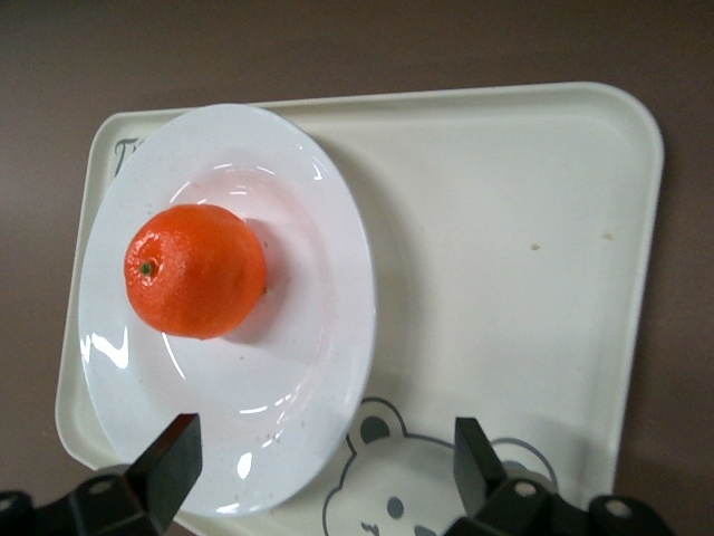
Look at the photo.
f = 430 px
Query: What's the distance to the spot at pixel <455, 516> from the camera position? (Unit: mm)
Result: The camera is 199 mm from the spot at pixel <455, 516>.
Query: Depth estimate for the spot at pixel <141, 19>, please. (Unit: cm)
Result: Maybe 34.4 cm.
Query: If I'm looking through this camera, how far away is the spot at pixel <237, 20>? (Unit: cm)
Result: It's roughly 29.2 cm from the lens.
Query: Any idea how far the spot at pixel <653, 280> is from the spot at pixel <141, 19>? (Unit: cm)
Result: Straight line: 39.8 cm.
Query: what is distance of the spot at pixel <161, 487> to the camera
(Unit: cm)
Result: The spot at pixel <161, 487> sits about 12.0 cm away.
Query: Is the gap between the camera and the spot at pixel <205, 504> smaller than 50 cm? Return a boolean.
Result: true
